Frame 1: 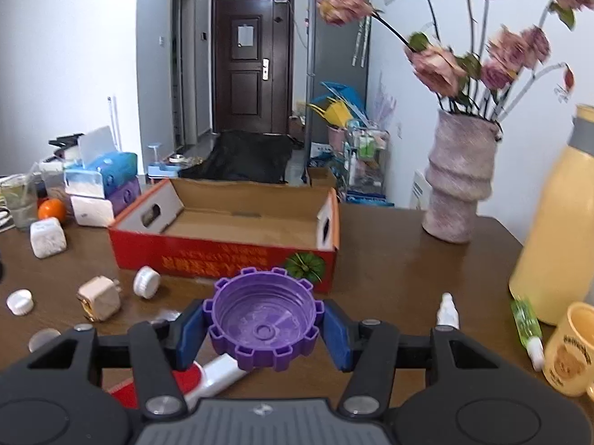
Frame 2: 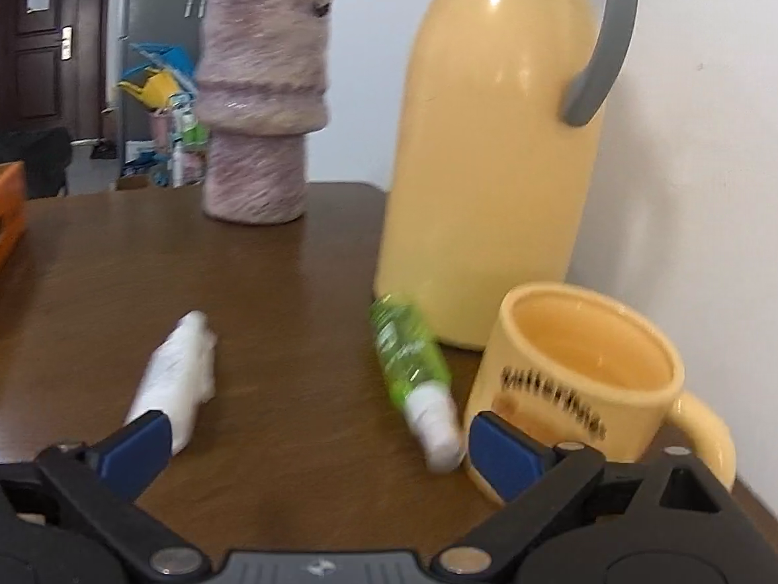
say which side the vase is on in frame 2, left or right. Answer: Left
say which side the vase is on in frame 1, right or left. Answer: Right
